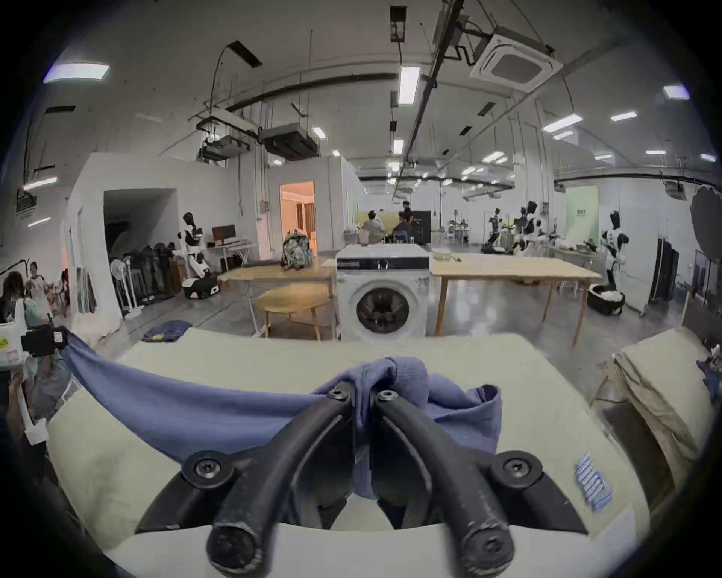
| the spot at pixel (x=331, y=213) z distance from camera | 19.6 feet |
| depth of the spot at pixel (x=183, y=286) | 9.8 feet |
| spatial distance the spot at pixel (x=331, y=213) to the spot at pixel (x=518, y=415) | 20.5 feet |
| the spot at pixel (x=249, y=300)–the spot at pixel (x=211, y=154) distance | 17.2 feet |
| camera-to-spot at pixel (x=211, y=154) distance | 13.3 feet |
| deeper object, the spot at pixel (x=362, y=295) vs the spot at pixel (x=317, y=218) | The spot at pixel (x=317, y=218) |
